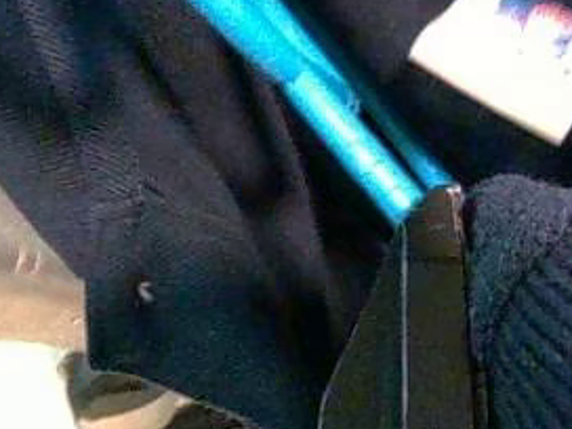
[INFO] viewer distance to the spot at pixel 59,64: 12.9 cm
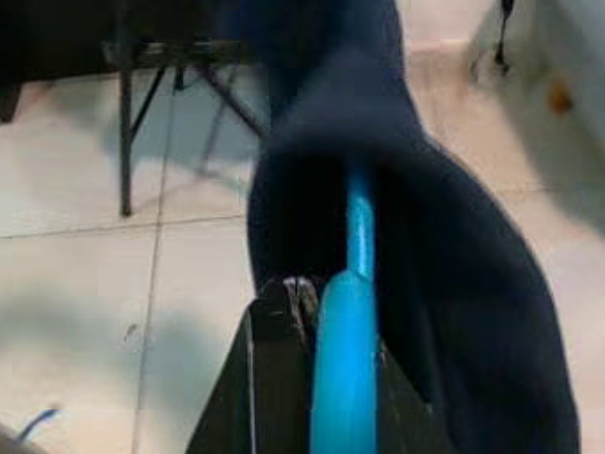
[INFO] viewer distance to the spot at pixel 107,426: 102.2 cm
